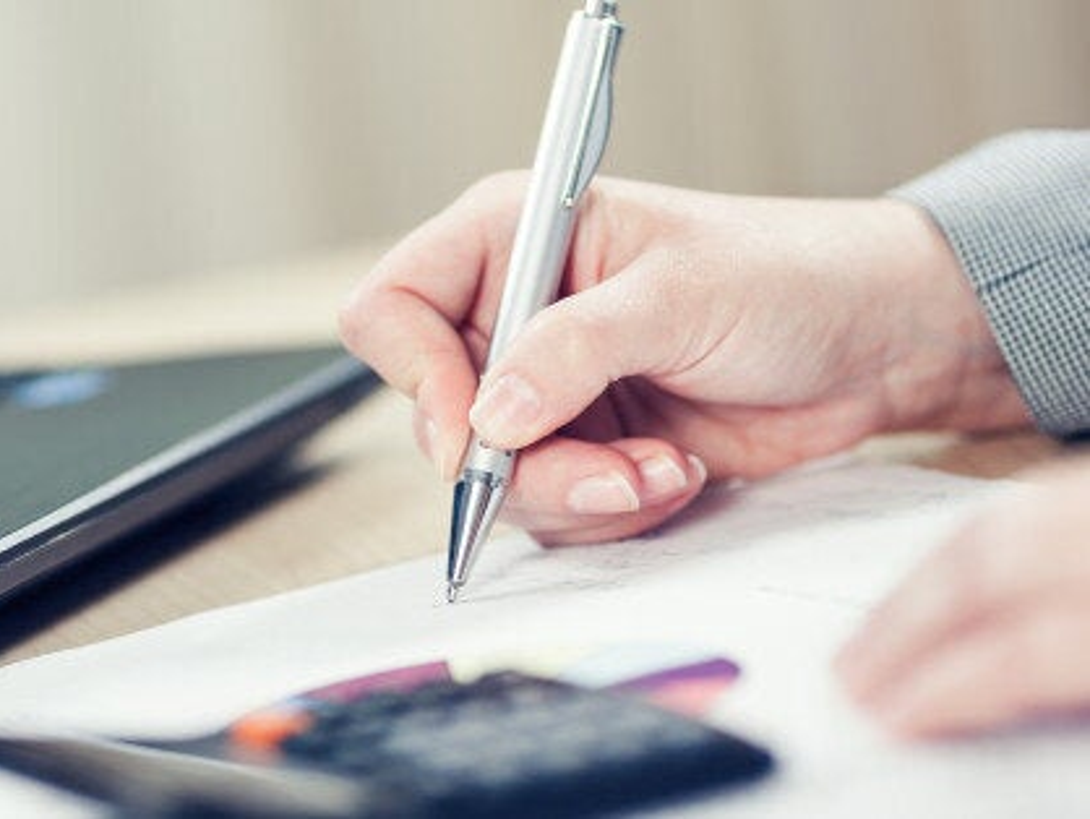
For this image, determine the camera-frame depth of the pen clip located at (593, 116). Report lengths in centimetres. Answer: approx. 53.7 cm
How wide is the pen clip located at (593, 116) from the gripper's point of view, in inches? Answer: approx. 0.2 in
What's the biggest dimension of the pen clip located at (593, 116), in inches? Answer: approx. 1.5 in
